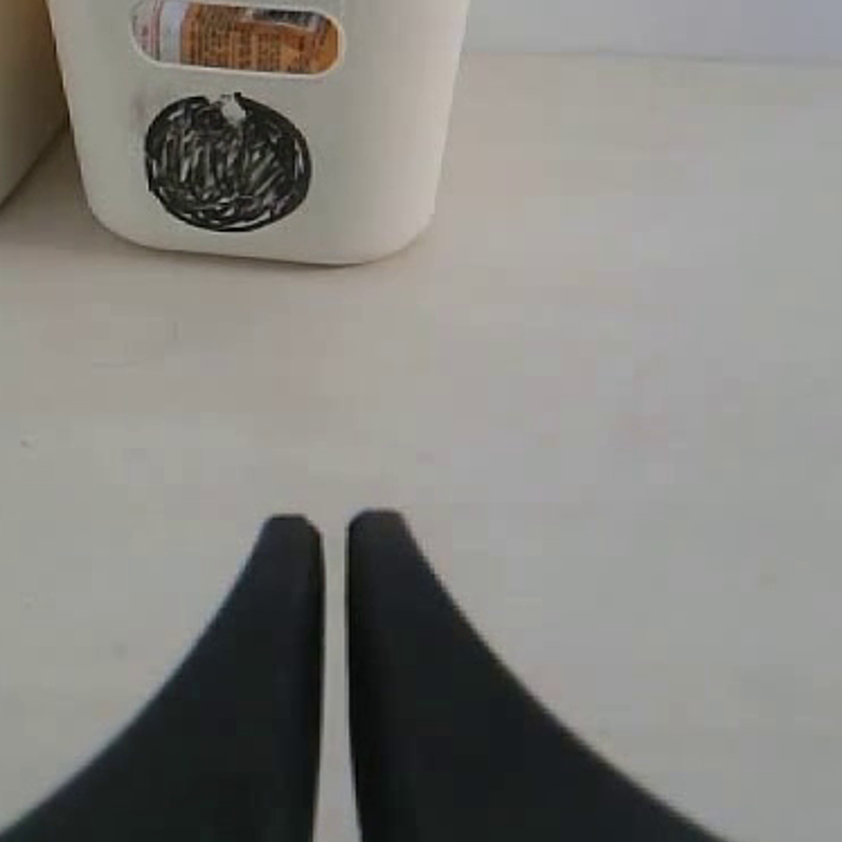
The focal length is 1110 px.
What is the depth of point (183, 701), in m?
0.080
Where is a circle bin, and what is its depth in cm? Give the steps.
Position in the image: (356, 131)
Edges: (57, 31), (464, 31)
Size in the image = 464 − 57 = 407 px
Physical size ≈ 15.6 cm
Distance from the camera = focal length × physical size ÷ size in the image = 1110 × 15.6 ÷ 407 = 42.5 cm
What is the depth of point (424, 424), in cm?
40.1
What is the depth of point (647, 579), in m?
0.347
